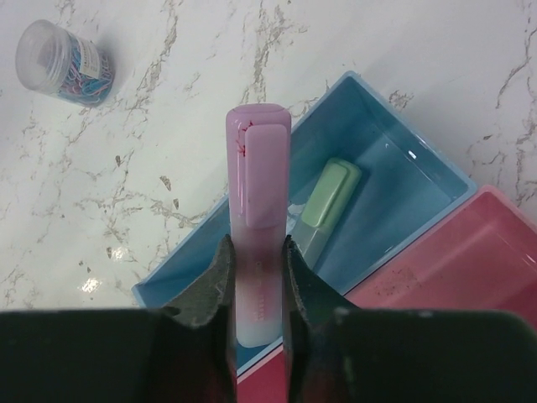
| the pink bin at (470, 264) lateral position vs fingertips | 0.116 m to the right. |
| tool tip to the pink bin at (470, 264) along axis | 0.010 m. |
| the pale green stick at (329, 196) lateral side | Right. |
| the pink stick at (258, 176) distance (gripper tips) | 0.044 m. |
